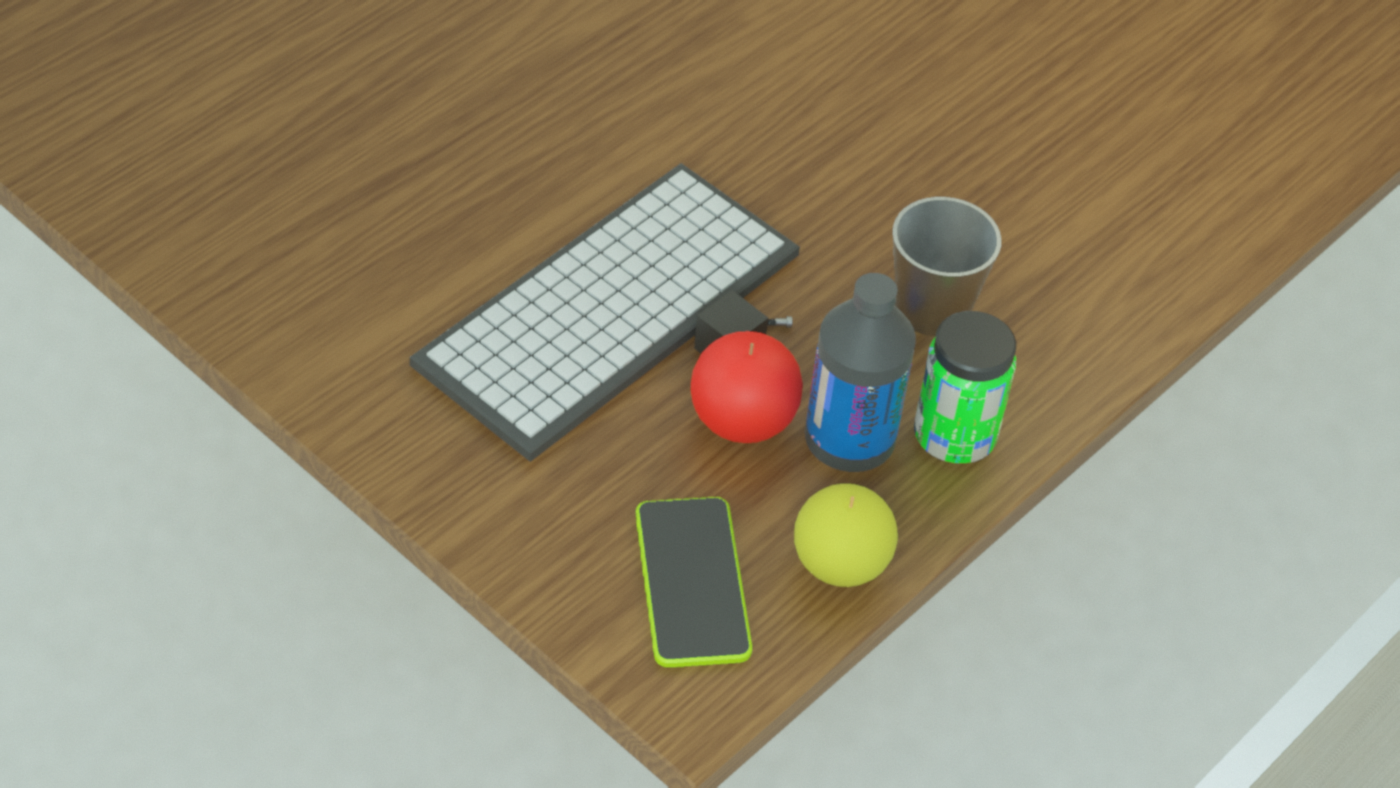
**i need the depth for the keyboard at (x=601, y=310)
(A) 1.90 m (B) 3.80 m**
A

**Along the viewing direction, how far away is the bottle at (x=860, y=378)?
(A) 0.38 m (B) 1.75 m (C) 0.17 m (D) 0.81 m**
B

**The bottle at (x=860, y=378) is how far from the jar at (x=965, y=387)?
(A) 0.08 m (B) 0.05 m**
A

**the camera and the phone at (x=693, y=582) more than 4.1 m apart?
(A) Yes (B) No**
B

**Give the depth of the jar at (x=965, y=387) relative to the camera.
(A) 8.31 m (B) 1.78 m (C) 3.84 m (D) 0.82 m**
B

